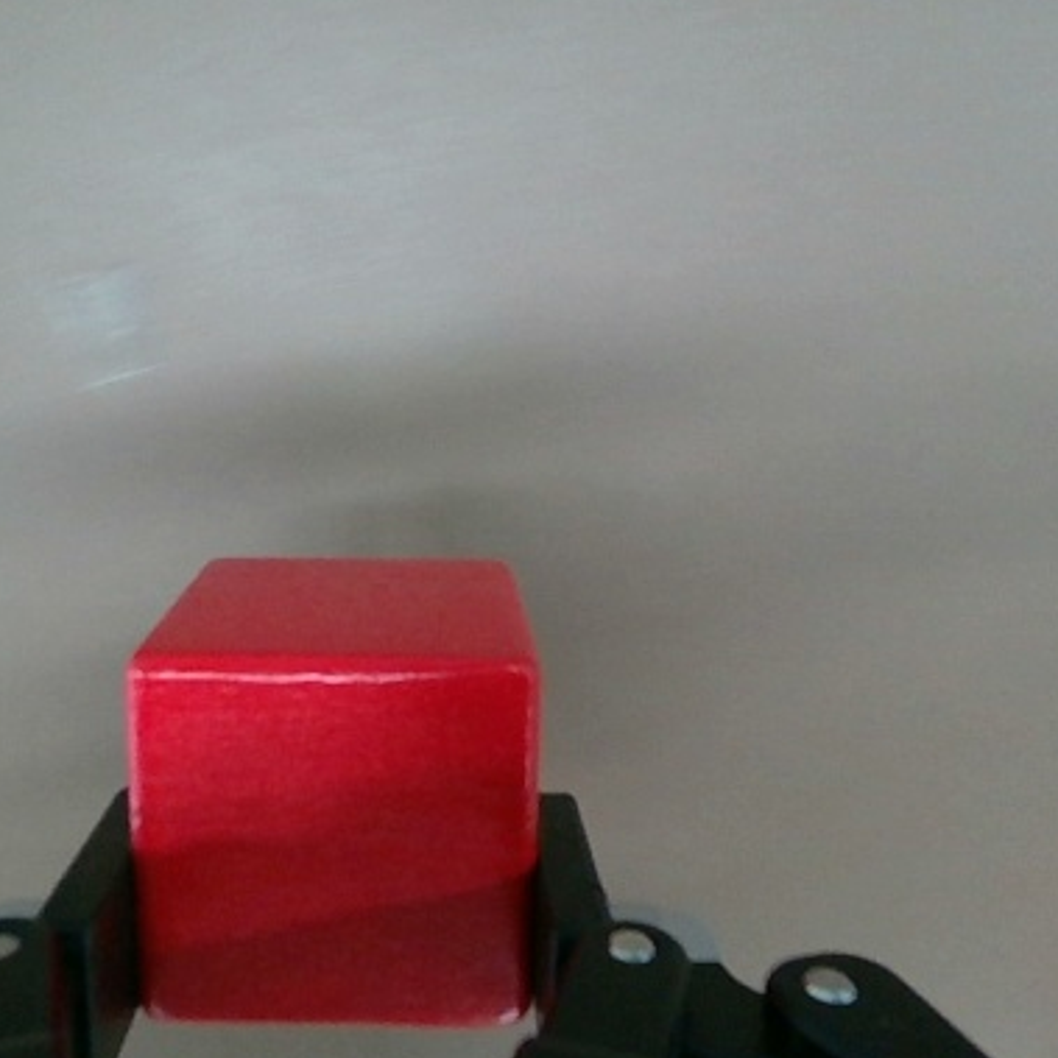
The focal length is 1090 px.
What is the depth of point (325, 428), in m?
0.302
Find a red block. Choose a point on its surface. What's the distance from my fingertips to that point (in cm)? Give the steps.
Where the fingertips would meet: at (343, 848), depth ≈ 16.4 cm
Red block: at (330, 713), depth ≈ 12.9 cm
Forward = object depth - fingertip depth = 12.9 - 16.4 = -3.5 cm
Right of the fingertips ≈ 0.1 cm
Down from the fingertips ≈ -3.0 cm
Straight-line distance = sqrt(forward^2 + right^2 + down^2) = sqrt((-3.5)^2 + 0.1^2 + (-3.0)^2) = 4.6 cm
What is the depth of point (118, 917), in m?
0.133
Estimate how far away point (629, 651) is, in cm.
31.6
